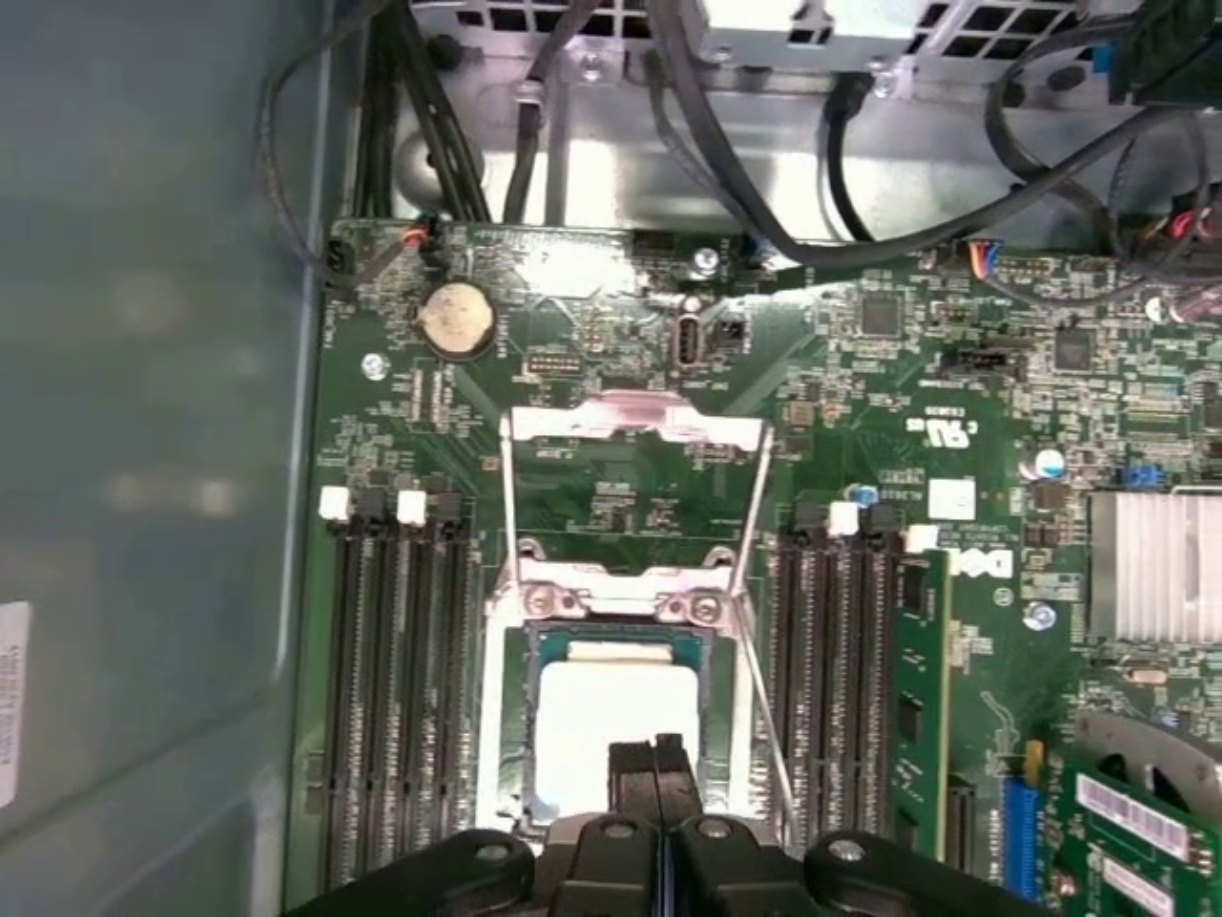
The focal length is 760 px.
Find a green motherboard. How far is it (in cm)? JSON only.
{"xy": [923, 631], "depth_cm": 19.5}
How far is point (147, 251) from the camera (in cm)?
13.8
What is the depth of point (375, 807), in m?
0.209
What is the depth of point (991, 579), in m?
0.218
